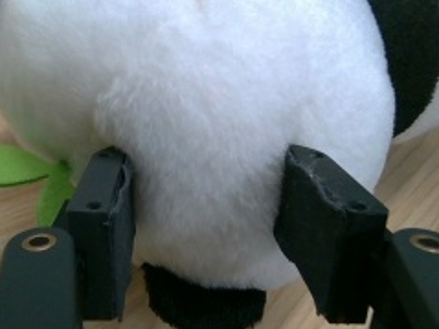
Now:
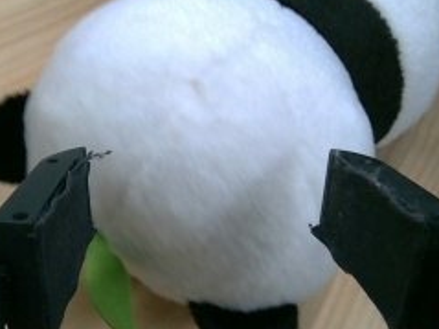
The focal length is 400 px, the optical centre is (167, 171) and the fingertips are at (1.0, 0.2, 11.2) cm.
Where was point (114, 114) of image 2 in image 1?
[92, 13]
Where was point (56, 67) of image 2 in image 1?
out of view
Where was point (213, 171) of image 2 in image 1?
[198, 104]
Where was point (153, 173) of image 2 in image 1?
[124, 93]
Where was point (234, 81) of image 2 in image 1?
[246, 5]
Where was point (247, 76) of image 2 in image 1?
[264, 3]
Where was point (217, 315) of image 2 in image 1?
[172, 284]
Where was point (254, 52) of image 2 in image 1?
out of view
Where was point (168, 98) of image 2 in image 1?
[161, 4]
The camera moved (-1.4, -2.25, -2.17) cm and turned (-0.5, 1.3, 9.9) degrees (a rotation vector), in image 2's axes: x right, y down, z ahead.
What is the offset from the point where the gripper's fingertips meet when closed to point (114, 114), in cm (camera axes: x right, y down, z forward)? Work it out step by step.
Match in image 1: (92, 13)
Lens distortion: small
Corrected for the turn = (92, 13) rotated by (0.5, -1.3, -9.9) degrees = (56, 24)
Disparity in y = 24 - 114 = -90 px
Pixels from centre = 24 - 171 = -147 px
Depth = (focal length * move down - pixels from centre * move ahead) / disparity = (400 * (-2.25) - (-147) * (-2.17)) / (-90) = (-900 - 318.99) / (-90) = -1218.99 / (-90) = 13.5 cm
Right of the camera = (x - centre x) * depth / focal length = (114 - 167) * 13.5 / 400 = -1.8 cm
Down from the camera = (y - centre y) * depth / focal length = (114 - 171) * 13.5 / 400 = -1.9 cm
Offset = (right, down, depth) - fingertips = (-1.8, -1.9, 13.5) - (1.0, 0.2, 11.2) = (-2.8, -2.1, 2.3) cm
Between the fingers? no
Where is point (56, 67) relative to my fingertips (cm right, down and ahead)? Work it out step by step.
Match in image 1: out of view, so can't triangulate
Estimated depth ≈ 14.7 cm
Right of the camera = (x - centre x) * depth / focal length = (56 - 167) * 14.7 / 400 = -4.1 cm
Down from the camera = (y - centre y) * depth / focal length = (67 - 171) * 14.7 / 400 = -3.8 cm
Offset = (right, down, depth) - fingertips = (-4.1, -3.8, 14.7) - (1.0, 0.2, 11.2) = (-5.1, -4.0, 3.5) cm
Between the fingers? no
